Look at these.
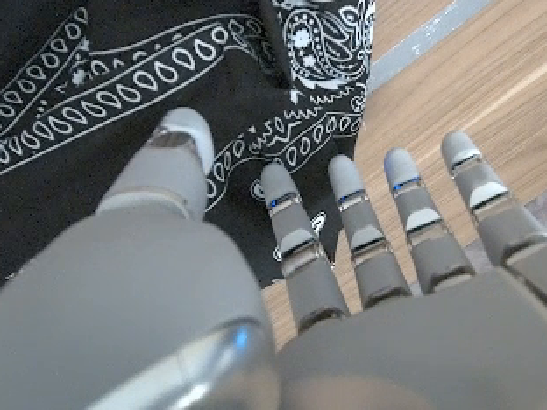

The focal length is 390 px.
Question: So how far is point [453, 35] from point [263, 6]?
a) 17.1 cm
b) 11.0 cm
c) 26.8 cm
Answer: a) 17.1 cm

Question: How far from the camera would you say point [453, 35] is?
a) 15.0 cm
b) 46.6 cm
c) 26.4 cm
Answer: c) 26.4 cm

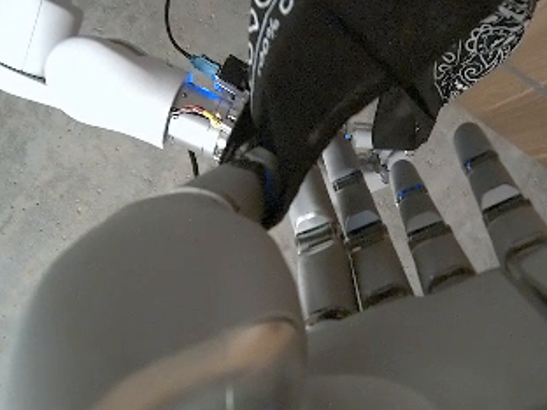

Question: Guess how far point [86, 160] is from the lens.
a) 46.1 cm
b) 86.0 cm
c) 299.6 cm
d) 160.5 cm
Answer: b) 86.0 cm

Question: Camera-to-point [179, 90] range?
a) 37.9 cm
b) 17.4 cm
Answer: a) 37.9 cm

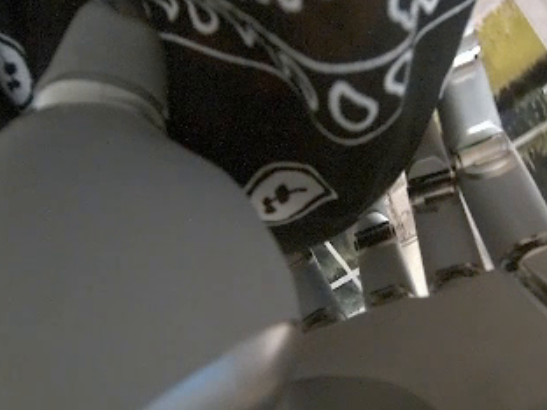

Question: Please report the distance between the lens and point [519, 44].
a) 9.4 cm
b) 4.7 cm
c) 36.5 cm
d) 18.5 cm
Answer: c) 36.5 cm

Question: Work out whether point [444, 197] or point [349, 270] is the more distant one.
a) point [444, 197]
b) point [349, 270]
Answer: b) point [349, 270]

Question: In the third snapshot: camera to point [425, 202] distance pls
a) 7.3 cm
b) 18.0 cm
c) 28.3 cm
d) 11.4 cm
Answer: d) 11.4 cm

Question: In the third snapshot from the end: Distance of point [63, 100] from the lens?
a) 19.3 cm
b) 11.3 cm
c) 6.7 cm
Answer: a) 19.3 cm

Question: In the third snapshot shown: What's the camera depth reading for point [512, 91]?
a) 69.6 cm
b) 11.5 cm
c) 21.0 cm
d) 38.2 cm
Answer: d) 38.2 cm

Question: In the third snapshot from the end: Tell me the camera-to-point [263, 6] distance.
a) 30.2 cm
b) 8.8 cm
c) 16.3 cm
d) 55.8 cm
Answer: c) 16.3 cm

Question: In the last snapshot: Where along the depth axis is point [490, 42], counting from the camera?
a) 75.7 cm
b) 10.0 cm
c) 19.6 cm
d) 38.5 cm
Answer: d) 38.5 cm

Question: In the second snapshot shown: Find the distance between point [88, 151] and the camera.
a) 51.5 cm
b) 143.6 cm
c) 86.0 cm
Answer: c) 86.0 cm

